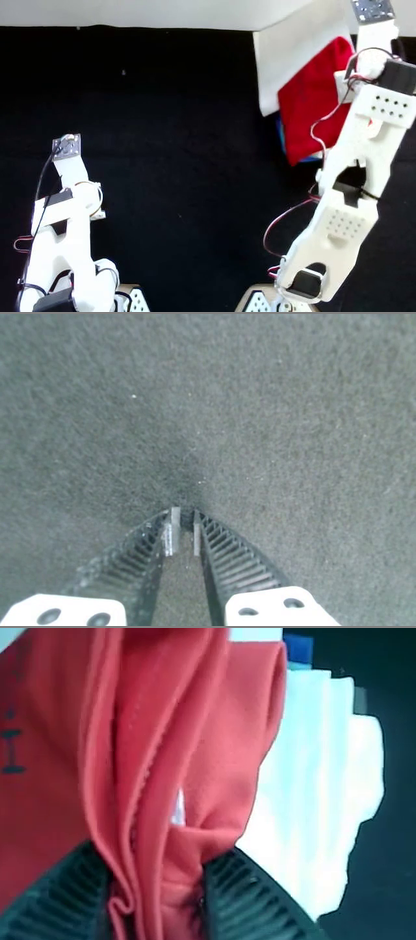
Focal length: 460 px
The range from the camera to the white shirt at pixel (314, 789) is 308 mm.
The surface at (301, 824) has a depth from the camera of 303 mm.
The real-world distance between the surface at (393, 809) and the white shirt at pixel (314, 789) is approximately 81 mm.
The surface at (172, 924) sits 113 mm from the camera.
